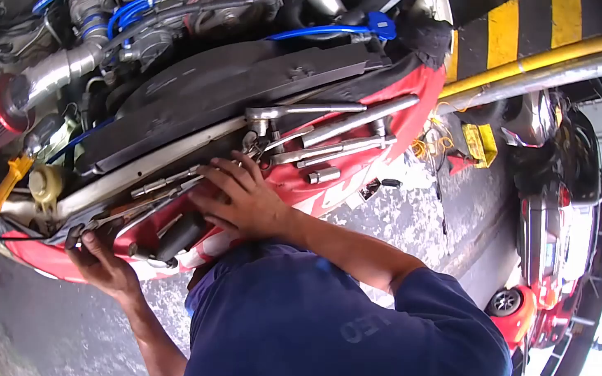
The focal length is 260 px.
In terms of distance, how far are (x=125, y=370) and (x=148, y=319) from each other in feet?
6.780

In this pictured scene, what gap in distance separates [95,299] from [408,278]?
6.711 feet

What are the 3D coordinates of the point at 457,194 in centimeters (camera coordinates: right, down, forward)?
(186.2, 8.5, 260.4)

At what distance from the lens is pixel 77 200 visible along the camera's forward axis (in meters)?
0.325

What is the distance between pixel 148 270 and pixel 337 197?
51.2 cm

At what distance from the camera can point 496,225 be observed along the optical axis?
334.0 cm

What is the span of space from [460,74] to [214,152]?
2002mm

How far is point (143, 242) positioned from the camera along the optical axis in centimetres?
39.4

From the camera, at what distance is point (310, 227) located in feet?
1.335

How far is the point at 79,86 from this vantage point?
0.441 metres

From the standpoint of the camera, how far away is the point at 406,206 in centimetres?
224.4

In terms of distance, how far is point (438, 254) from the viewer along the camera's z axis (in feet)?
8.406

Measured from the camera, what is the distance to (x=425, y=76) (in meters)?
0.561

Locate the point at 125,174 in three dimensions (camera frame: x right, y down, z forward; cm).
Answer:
(-29.4, -2.1, 35.5)

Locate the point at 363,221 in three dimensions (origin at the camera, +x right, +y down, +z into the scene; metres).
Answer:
(0.532, 0.283, 2.098)

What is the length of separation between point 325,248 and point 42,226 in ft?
1.755

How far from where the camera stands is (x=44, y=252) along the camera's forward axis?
0.411 metres
